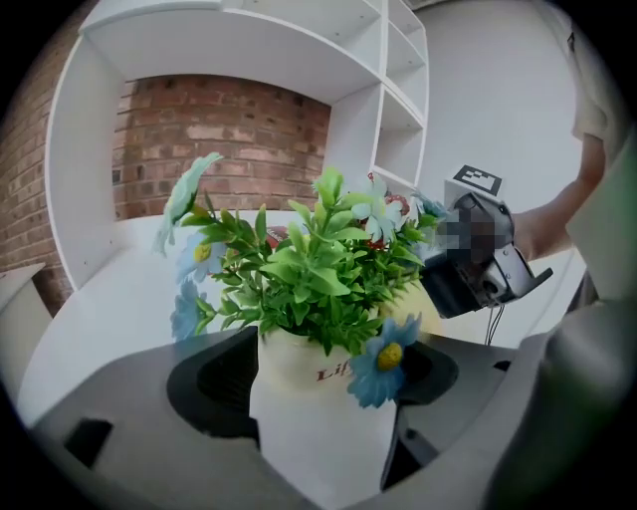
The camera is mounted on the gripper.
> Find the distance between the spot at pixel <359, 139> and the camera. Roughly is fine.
0.36 metres
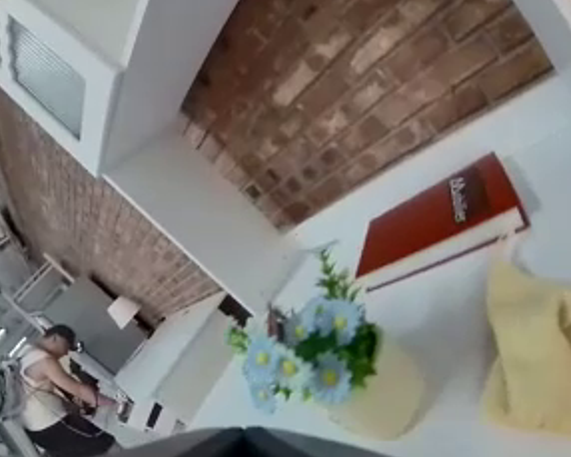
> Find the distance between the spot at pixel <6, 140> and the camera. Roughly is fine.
1.44 metres
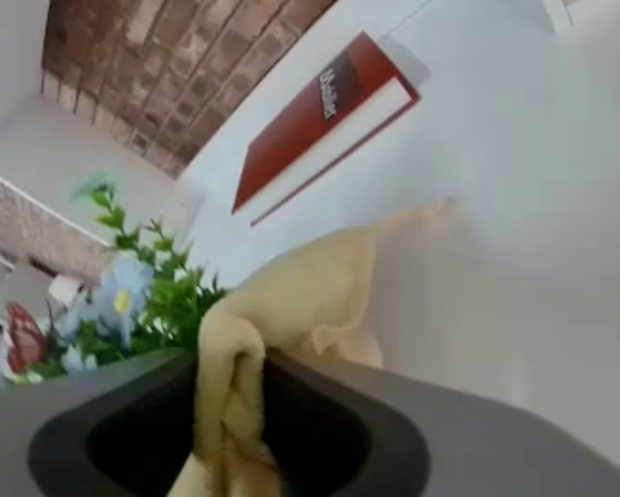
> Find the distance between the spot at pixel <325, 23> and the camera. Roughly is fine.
0.34 metres
